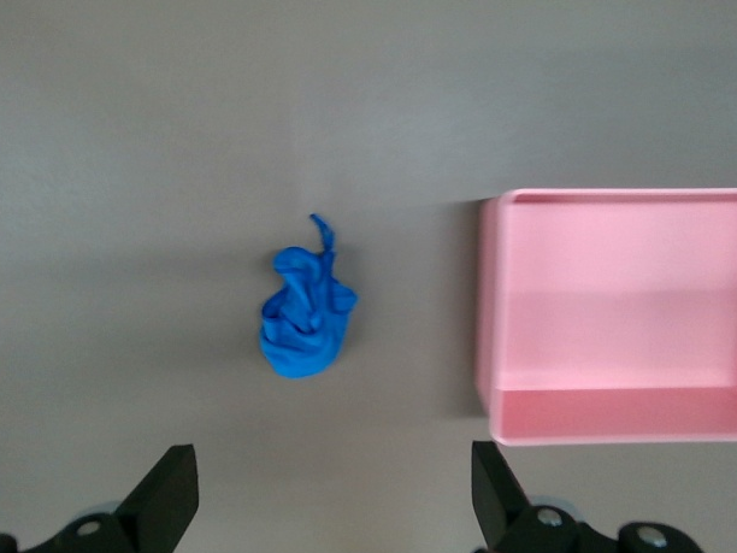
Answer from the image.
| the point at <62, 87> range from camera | 18.3in |
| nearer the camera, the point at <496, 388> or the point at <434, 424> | the point at <496, 388> |
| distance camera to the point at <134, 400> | 20.9in |
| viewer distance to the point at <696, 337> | 20.8in |
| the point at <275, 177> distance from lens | 19.1in |
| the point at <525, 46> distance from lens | 18.3in |
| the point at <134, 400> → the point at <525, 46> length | 22.5in |
